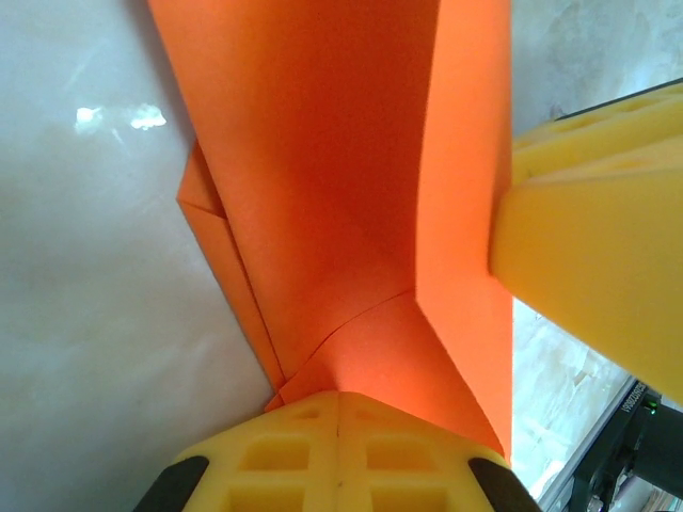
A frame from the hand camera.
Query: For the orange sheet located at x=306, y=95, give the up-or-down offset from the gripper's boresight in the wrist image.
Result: 6.7 centimetres up
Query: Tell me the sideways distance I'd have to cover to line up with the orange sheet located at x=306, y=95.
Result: 0.5 centimetres to the left
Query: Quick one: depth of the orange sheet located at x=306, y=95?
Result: Roughly 5.8 centimetres
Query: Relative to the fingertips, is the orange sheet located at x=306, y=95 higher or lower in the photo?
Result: Higher
